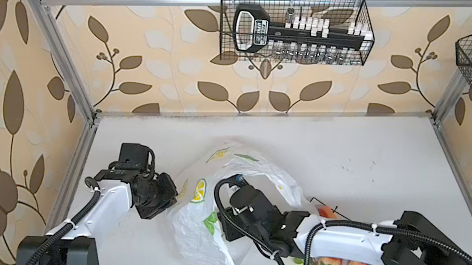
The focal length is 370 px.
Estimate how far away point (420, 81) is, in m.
1.161
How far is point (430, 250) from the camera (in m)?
0.530
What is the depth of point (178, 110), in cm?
125.6
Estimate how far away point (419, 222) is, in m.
0.517
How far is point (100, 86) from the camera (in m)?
1.197
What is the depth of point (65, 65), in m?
1.104
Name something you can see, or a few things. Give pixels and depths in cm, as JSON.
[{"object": "black handled tool in basket", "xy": [253, 31], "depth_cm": 86.2}]
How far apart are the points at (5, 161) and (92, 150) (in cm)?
31.1
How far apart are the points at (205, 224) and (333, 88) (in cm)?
68.0
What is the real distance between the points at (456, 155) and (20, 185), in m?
1.273
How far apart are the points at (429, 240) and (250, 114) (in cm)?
86.6
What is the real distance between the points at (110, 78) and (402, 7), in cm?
87.7
